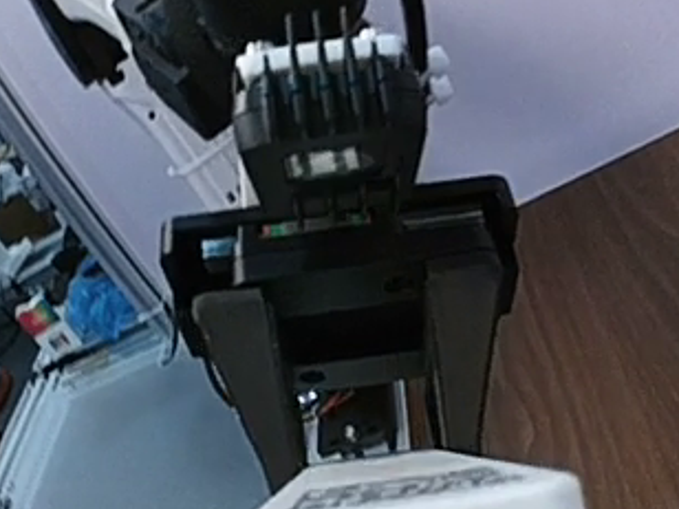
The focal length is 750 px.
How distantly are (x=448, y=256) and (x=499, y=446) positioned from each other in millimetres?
370

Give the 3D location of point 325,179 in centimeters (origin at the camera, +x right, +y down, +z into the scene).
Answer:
(-0.3, -1.6, 15.5)

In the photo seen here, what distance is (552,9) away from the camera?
2.315 feet

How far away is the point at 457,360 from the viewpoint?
188 mm

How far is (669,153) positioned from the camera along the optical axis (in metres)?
0.689

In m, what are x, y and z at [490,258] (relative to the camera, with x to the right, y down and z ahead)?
(0.040, 0.001, 0.197)

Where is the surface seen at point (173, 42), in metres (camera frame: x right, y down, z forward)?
(-0.065, -0.081, 0.277)

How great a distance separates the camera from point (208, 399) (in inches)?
30.22

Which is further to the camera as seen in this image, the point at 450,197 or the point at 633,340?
the point at 633,340

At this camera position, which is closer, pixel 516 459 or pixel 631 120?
pixel 516 459

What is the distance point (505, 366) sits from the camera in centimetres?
59.2

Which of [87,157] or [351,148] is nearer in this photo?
[351,148]

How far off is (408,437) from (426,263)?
42.4cm

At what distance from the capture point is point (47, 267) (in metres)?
1.300

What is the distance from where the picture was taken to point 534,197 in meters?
0.753

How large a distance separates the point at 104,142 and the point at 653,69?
1.967 ft

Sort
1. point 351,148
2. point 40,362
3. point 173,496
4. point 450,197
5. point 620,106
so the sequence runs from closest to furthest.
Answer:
point 351,148
point 450,197
point 173,496
point 620,106
point 40,362

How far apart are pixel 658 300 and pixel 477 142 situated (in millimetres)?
298

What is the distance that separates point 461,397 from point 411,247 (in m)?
0.042

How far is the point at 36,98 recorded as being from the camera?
0.752 meters

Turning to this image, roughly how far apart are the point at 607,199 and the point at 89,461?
0.617 m

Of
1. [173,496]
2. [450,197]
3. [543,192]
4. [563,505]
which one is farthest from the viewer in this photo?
[543,192]

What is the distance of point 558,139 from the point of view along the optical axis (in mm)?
779
